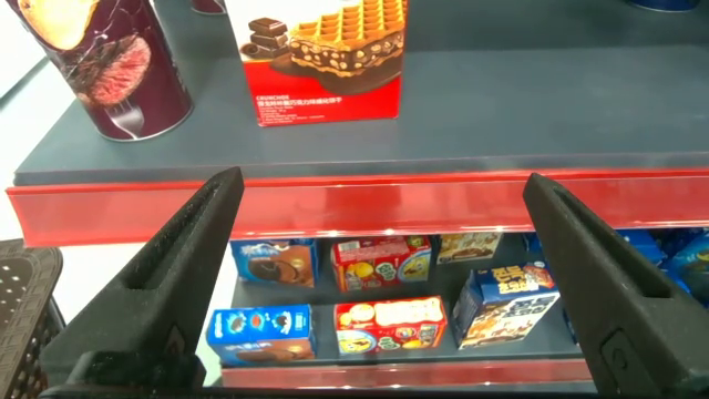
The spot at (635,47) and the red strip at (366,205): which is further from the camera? The spot at (635,47) is further.
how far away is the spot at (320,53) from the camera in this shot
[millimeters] The depth is 213 mm.
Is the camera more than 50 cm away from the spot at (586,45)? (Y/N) N.
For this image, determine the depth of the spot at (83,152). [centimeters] That's 23.6 cm.
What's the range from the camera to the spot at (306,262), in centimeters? 55.9 cm, roughly.
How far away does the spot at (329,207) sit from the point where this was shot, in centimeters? 23.0 cm or so.
